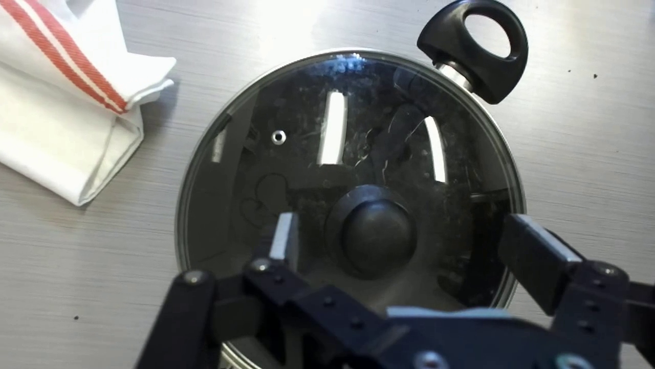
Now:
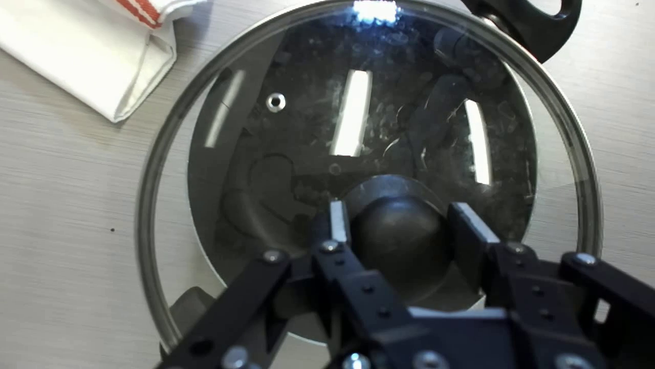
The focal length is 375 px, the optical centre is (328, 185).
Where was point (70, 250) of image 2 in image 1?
[28, 344]
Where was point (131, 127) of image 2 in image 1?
[96, 208]
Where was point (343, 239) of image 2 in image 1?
moved
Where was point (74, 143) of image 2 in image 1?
[34, 229]
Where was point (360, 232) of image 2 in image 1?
moved
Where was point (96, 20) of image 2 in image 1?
[59, 105]
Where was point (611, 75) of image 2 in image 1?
[554, 133]
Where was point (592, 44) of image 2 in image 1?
[534, 106]
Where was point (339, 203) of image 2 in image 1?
moved
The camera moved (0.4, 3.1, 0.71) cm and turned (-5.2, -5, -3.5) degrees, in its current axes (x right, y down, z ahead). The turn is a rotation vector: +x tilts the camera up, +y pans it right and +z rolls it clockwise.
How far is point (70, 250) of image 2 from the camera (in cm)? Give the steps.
Same point in image 1: (28, 344)
Lens distortion: small
With the camera's turn undone = (28, 344) rotated by (5.2, 5, 3.5) degrees = (79, 281)
Disparity in y = 281 − 250 = 31 px
Pixels from centre = 281 − 185 = 96 px
Depth = (focal length × move down − pixels from centre × move ahead) ÷ disparity = (375 × 3.1 − 96 × 0.71) ÷ 31 = (1162.5 − 68.16) ÷ 31 = 1094.34 ÷ 31 = 35.3 cm
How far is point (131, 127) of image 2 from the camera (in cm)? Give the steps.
Same point in image 1: (96, 208)
Lens distortion: small
With the camera's turn undone = (96, 208) rotated by (5.2, 5, 3.5) degrees = (139, 161)
Disparity in y = 161 − 127 = 34 px
Pixels from centre = 161 − 185 = -24 px
Depth = (focal length × move down − pixels from centre × move ahead) ÷ disparity = (375 × 3.1 − (-24) × 0.71) ÷ 34 = (1162.5 − (-17.04)) ÷ 34 = 1179.54 ÷ 34 = 34.7 cm
